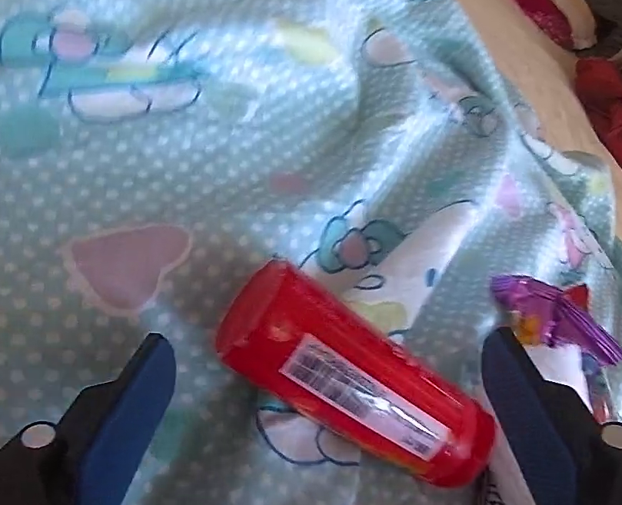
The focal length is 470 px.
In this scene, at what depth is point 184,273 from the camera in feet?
0.445

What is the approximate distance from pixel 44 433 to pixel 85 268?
5.7cm

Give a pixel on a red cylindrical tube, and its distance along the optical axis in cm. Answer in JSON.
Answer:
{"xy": [353, 386], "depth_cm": 12.0}

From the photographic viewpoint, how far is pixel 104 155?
0.144 m

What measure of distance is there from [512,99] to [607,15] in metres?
1.052

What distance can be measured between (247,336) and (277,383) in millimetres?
14

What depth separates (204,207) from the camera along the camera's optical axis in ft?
0.491

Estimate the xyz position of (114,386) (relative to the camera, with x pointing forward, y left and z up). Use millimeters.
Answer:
(87, 39, -27)

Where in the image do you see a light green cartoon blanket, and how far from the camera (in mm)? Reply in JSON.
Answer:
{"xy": [29, 103], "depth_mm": 129}

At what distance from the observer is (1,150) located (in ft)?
0.401

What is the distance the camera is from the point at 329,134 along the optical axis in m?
0.198

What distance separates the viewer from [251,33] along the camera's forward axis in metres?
0.180

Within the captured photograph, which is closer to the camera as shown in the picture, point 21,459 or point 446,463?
point 21,459

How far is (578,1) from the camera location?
39.22 inches

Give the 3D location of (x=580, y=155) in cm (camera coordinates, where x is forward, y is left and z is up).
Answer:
(35.6, -23.3, 8.1)

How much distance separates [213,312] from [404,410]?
0.062m

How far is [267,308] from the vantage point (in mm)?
115

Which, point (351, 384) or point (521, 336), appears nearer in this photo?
point (351, 384)

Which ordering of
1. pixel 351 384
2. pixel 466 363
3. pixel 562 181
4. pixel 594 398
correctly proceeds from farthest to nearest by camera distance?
pixel 562 181 → pixel 594 398 → pixel 466 363 → pixel 351 384
